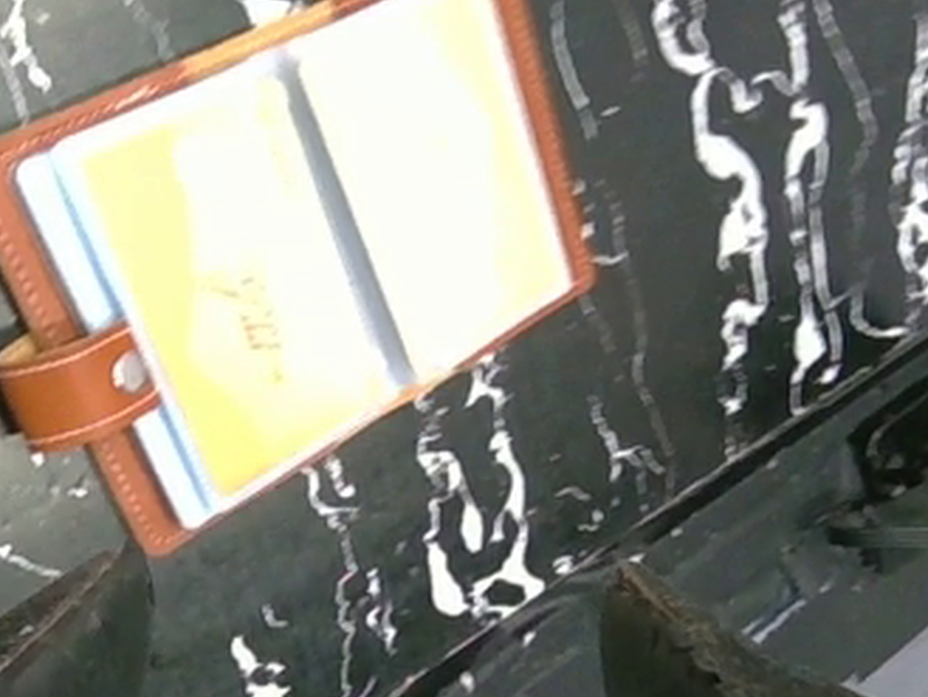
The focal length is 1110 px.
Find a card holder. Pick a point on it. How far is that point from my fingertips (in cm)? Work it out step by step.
Where the fingertips would meet: pixel (369, 577), depth ≈ 14.9 cm
Card holder: pixel (356, 159), depth ≈ 27.3 cm
Forward = object depth - fingertip depth = 27.3 - 14.9 = 12.4 cm
Right of the fingertips ≈ -0.5 cm
Down from the fingertips ≈ -8.7 cm
Total distance = √(forward² + right² + down²) = √(12.4² + (-0.5)² + (-8.7)²) = 15.2 cm
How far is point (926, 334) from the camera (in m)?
0.454
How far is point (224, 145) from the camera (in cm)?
25.3
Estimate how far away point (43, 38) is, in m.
0.236
